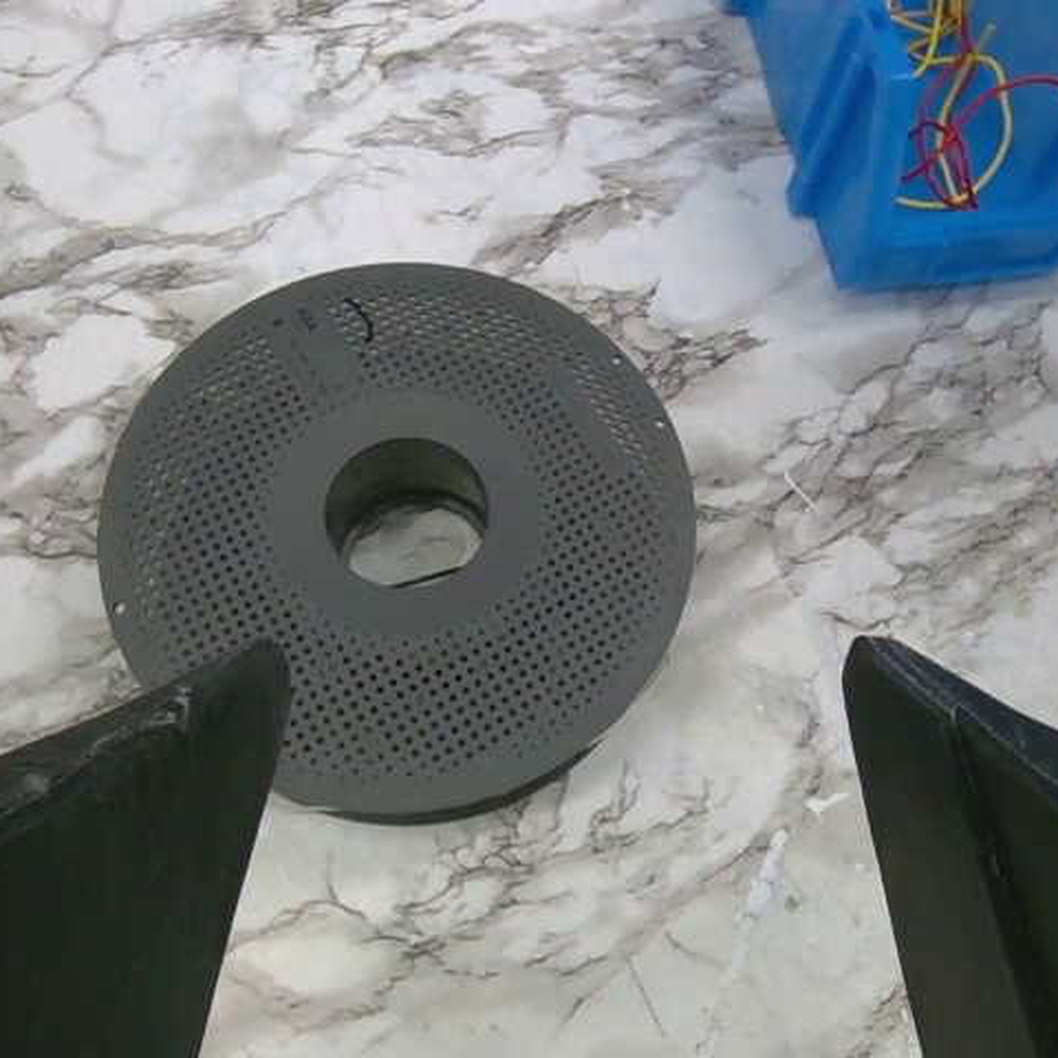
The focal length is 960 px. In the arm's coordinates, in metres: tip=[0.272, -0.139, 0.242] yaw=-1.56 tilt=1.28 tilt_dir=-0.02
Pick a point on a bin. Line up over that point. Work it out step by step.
Bin: at (997, 232)
Where the gripper would land: (519, 827)
Gap right in the image ≈ 0.198 m
Gap up in the image ≈ 0.248 m
Image right, in the arm's axes = (cos(yaw), sin(yaw)) = (cos(-1.56), sin(-1.56)) = (0.011, -1.000)
Image up, in the arm's axes = (-sin(yaw), cos(yaw)) = (1.000, 0.011)
Move = gap right × image right + gap up × image up = 0.198 × (0.011, -1.000) + 0.248 × (1.000, 0.011) = (0.250, -0.195) m
New position = tip + move = (0.272, -0.139) + (0.250, -0.195) = (0.522, -0.334) m
Length of the move = √(0.250² + (-0.195)²) = 0.317 m
Lined up already (within 0.02 m)? 0.317 ≥ 0.02, so no
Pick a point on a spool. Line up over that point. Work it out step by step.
Spool: at (556, 441)
Where the gripper would land: (519, 827)
Gap right in the image ≈ 0.005 m
Gap up in the image ≈ 0.125 m
Image right, in the arm's axes = (cos(yaw), sin(yaw)) = (cos(-1.56), sin(-1.56)) = (0.011, -1.000)
Image up, in the arm's axes = (-sin(yaw), cos(yaw)) = (1.000, 0.011)
Move = gap right × image right + gap up × image up = 0.005 × (0.011, -1.000) + 0.125 × (1.000, 0.011) = (0.125, -0.004) m
New position = tip + move = (0.272, -0.139) + (0.125, -0.004) = (0.397, -0.143) m
Length of the move = √(0.125² + (-0.004)²) = 0.125 m
Lined up already (within 0.02 m)? 0.125 ≥ 0.02, so no
